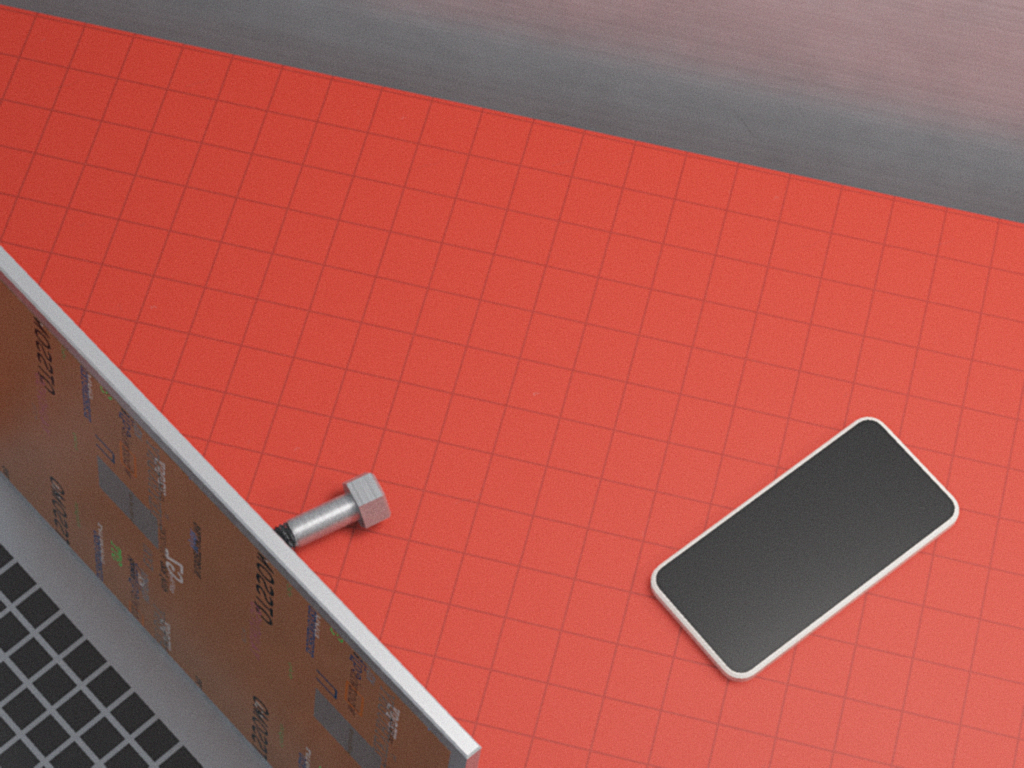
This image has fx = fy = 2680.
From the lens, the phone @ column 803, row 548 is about 1.37 m away.
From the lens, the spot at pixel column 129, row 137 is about 1.49 m away.
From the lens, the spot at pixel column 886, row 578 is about 1.37 m away.
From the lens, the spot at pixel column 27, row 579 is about 1.36 m away.
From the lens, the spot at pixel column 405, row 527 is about 1.38 m away.
